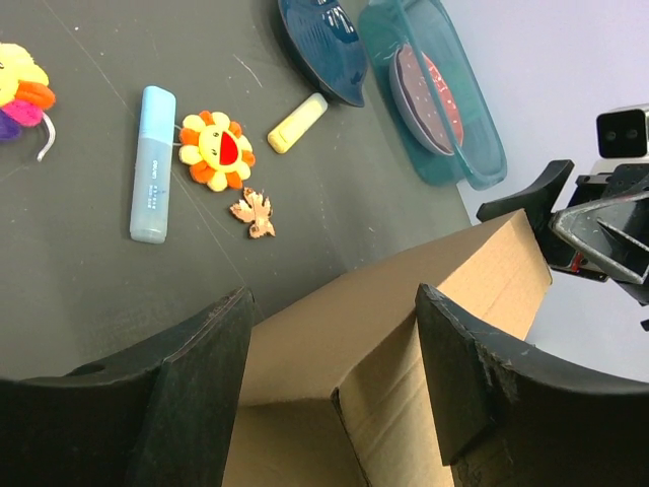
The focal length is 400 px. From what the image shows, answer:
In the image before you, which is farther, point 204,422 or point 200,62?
point 200,62

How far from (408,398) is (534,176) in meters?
0.697

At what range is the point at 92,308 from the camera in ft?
0.760

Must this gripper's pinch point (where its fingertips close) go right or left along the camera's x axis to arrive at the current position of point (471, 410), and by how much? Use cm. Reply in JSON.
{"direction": "right", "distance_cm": 3.1}

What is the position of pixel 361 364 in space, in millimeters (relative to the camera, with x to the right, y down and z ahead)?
(9, 35, 116)

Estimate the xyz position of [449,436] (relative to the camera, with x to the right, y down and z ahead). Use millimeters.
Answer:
(32, 52, 106)

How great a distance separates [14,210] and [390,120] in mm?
505

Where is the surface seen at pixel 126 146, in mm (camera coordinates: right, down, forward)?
(-143, -69, 277)

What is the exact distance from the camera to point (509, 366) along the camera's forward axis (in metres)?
0.073

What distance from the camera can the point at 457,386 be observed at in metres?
0.098

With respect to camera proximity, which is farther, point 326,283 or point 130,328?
point 326,283

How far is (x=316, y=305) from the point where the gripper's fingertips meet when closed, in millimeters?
113

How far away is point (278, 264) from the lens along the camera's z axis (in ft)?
1.150

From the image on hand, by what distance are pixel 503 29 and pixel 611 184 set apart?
50.7 centimetres

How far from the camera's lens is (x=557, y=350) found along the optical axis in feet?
2.420

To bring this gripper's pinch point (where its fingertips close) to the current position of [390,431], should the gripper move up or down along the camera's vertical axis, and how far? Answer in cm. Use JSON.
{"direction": "down", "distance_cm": 3.6}

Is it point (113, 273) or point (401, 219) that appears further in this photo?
point (401, 219)

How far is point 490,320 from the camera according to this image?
19.8cm

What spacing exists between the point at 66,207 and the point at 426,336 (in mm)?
225

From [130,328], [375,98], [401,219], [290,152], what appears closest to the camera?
[130,328]

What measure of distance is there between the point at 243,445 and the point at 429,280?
0.346ft

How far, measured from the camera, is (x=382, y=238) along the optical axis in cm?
48.9

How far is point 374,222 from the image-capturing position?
486 millimetres

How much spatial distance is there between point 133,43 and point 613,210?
1.239 feet

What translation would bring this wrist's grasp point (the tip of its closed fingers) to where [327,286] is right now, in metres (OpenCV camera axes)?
(-0.003, 0.019, 0.211)

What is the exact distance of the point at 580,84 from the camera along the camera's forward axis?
64.2 centimetres

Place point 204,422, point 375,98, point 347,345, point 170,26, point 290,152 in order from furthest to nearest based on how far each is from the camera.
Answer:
1. point 375,98
2. point 290,152
3. point 170,26
4. point 347,345
5. point 204,422
